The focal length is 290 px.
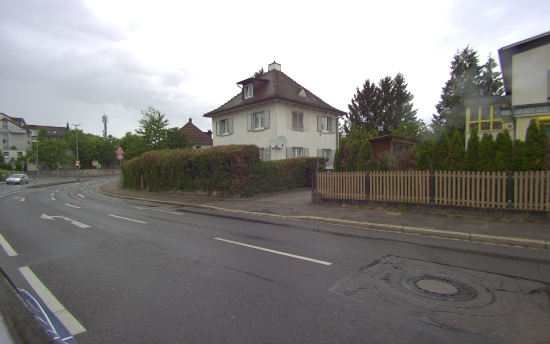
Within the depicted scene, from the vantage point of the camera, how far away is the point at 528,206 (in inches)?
292

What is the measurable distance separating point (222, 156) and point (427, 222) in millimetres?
9639

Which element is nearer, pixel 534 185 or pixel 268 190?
pixel 534 185

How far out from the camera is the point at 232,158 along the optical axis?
13.9m

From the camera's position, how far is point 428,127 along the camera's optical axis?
32.7 m

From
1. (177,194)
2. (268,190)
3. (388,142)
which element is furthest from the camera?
(177,194)

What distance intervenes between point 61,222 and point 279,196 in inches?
347

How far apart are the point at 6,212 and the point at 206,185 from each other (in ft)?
28.5

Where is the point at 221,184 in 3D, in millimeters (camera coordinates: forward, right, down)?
(14615, -2524, 648)

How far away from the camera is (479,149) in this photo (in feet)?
27.9

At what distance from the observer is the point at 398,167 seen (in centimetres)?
1012

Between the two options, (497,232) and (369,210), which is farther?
(369,210)

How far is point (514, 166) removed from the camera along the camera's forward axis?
7.87 meters

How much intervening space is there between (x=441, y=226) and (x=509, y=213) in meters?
2.18

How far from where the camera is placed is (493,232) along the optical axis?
20.0 feet

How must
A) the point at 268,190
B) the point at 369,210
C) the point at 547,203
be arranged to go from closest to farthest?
the point at 547,203
the point at 369,210
the point at 268,190

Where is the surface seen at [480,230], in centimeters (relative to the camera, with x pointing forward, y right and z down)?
(636, 468, 129)

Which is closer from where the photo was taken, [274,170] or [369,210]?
[369,210]

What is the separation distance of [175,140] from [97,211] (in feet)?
69.6

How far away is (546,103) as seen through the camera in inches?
471

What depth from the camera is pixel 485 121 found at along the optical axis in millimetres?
22713

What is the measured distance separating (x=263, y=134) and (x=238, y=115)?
3487mm

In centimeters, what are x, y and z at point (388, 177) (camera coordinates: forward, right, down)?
(953, 392, 21)
